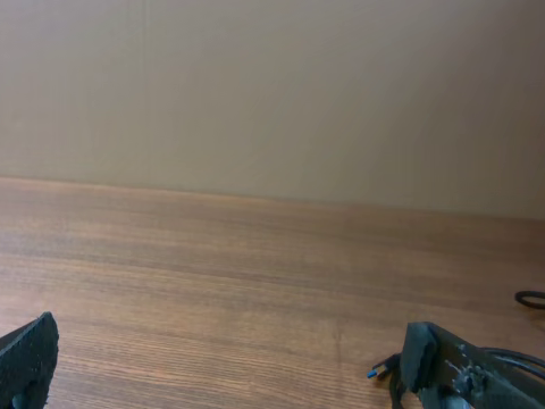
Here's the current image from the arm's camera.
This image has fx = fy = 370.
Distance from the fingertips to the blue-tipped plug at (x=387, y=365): 279 millimetres.
